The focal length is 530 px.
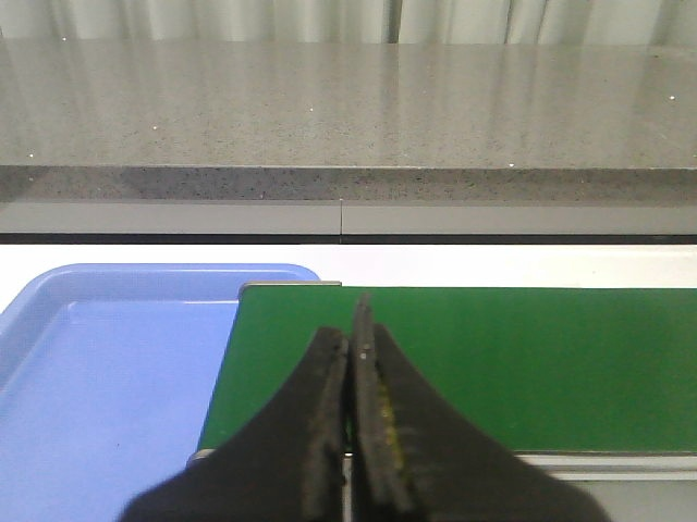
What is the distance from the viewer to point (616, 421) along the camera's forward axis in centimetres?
30.7

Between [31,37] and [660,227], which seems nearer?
[660,227]

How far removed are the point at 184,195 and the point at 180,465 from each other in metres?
0.30

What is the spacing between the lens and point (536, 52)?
100.8 centimetres

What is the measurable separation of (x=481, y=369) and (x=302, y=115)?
0.45 meters

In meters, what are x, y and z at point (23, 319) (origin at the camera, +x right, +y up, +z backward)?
(-0.273, -0.069, -0.451)

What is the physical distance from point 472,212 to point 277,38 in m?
0.65

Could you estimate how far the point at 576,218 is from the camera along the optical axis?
595 millimetres

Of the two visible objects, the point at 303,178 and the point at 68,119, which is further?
the point at 68,119

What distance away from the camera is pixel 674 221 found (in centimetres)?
59.8

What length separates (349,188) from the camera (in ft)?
1.86

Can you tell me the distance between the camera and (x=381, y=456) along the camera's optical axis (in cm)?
7.2

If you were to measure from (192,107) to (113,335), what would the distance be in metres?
0.35

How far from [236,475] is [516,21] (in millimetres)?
1123

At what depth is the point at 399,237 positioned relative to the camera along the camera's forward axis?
0.61m

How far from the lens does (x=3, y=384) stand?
41.3 cm

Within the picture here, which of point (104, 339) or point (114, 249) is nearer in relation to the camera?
point (104, 339)

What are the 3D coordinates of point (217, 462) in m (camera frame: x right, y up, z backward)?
(-0.017, -0.028, -0.067)

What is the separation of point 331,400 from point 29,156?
589mm

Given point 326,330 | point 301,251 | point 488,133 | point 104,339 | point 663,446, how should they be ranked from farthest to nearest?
point 488,133
point 301,251
point 104,339
point 663,446
point 326,330

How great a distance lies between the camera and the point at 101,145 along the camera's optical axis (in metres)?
0.59

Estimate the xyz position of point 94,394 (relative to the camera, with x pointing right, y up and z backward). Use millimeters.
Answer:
(-194, -120, -410)

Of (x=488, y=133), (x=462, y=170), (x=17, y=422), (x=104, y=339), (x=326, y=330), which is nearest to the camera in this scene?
(x=326, y=330)
